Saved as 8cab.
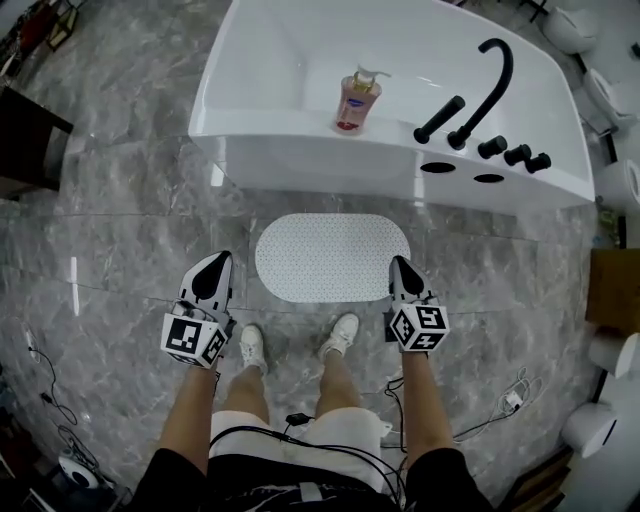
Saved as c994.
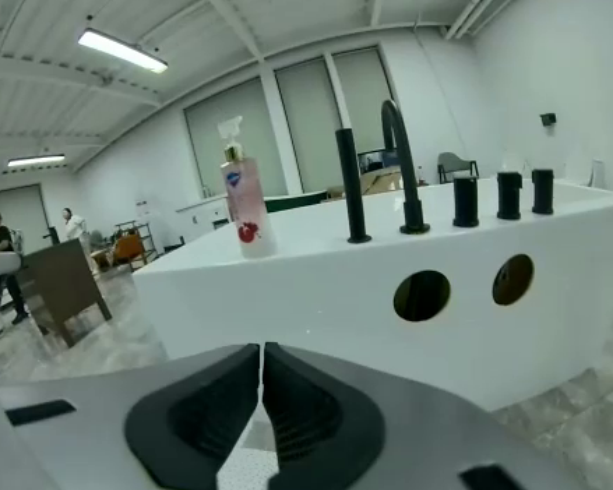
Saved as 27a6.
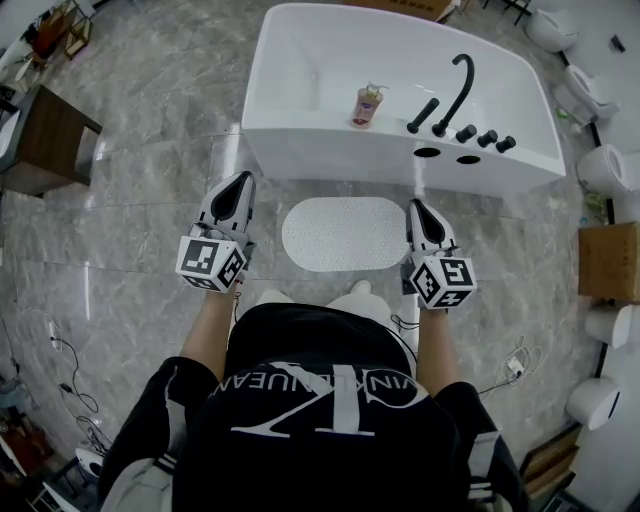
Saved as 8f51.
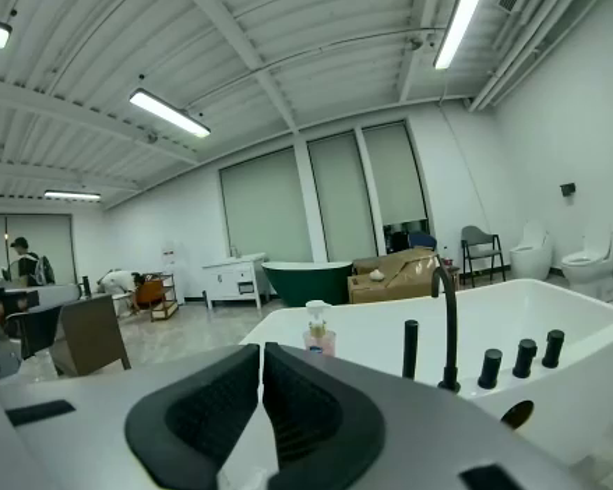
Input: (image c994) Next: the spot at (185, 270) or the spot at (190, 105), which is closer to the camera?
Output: the spot at (185, 270)
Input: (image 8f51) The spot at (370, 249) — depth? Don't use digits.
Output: three hundred thirty-eight centimetres
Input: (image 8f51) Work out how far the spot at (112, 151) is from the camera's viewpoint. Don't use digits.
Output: two hundred thirty-seven centimetres
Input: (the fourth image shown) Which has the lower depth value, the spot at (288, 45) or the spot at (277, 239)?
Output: the spot at (288, 45)
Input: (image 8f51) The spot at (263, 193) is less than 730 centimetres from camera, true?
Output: yep
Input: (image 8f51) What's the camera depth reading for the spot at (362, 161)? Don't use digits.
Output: three hundred twenty-one centimetres
